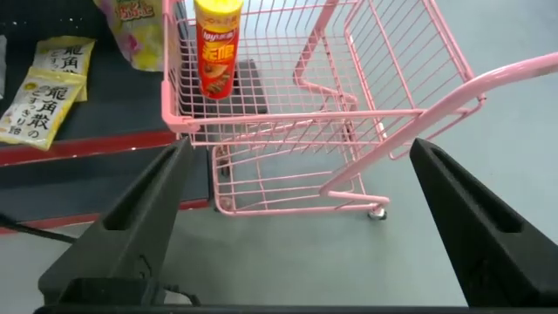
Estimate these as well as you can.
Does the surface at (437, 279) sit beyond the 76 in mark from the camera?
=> No
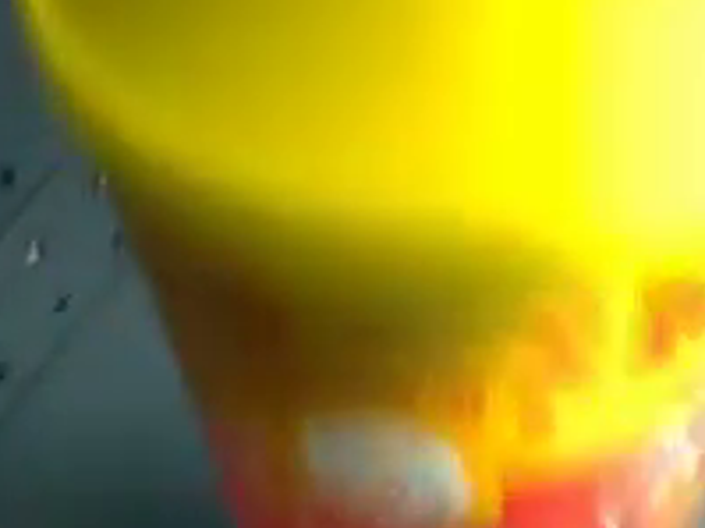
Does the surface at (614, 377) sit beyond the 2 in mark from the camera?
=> Yes
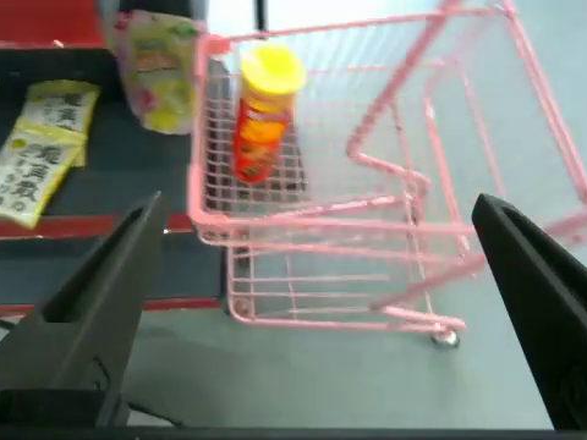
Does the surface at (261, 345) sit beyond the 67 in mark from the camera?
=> No
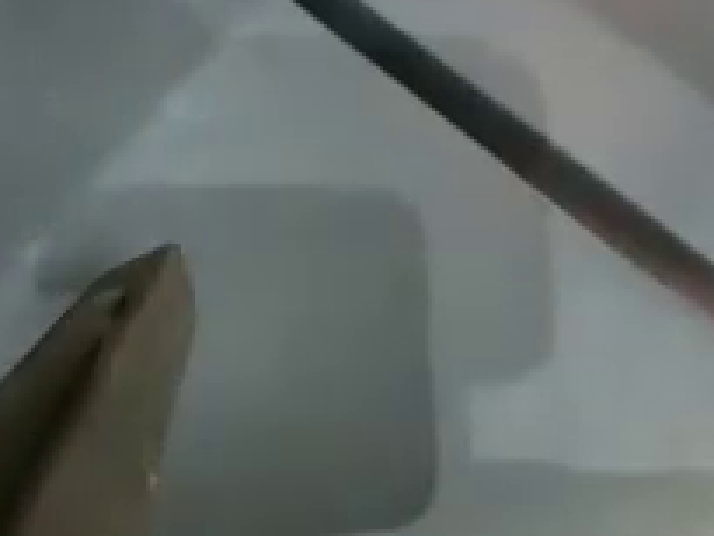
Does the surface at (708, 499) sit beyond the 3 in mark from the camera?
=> Yes
